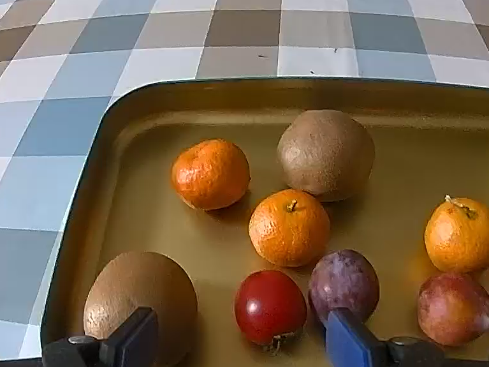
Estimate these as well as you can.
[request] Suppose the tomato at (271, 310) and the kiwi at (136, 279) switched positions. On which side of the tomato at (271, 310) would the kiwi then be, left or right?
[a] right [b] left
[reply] a
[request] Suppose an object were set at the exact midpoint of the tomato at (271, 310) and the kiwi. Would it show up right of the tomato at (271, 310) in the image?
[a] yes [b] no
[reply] b
